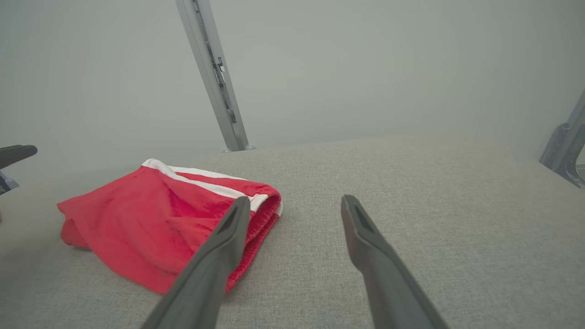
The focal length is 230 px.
What's the range from the camera to the spot at (216, 76)? Reply in plain English.
It's 24.6in away.
Say how far the spot at (287, 171) is from the spot at (219, 183). Reply in plain English.
That's roughly 4.6in.
From where this photo was taken, how far away is the spot at (505, 106)? Reply in plain English.
I'd say 23.7in.
How far off is the spot at (219, 183) from whoever took this picture? Reply in plain English.
The depth is 10.0in.
quick q: the spot at (503, 238) under 3.7in from the cam? True or false?
False.
What's nearer the camera in this picture, the spot at (183, 187) or the spot at (287, 171)? Reply in plain English.
That's the spot at (183, 187).
What's the depth to the spot at (482, 306)? Reply in plain English.
Approximately 6.3in.
